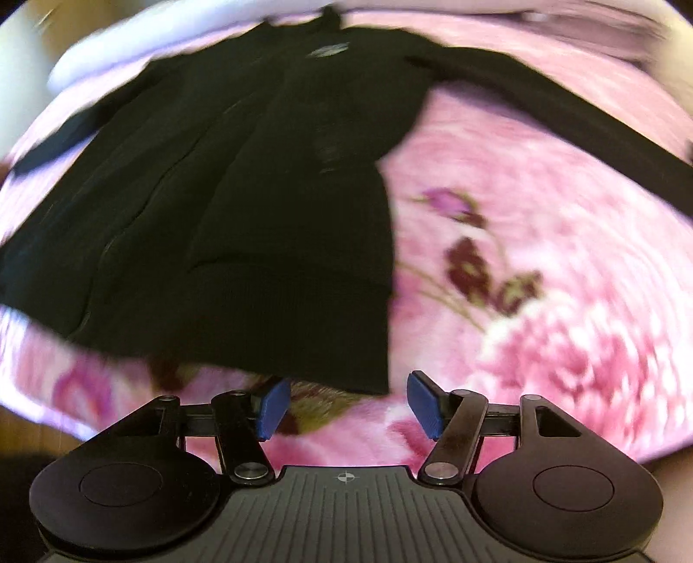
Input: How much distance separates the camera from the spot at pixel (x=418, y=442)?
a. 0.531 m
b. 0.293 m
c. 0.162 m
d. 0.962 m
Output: c
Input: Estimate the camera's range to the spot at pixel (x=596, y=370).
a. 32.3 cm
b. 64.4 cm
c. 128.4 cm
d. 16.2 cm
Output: d
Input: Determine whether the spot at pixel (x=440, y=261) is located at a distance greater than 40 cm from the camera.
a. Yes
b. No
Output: b
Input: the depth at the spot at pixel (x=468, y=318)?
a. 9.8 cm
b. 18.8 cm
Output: b
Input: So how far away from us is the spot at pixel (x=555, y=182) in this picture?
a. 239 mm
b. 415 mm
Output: a
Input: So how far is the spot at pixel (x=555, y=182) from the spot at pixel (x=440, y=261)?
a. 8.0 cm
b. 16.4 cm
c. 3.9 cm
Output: b
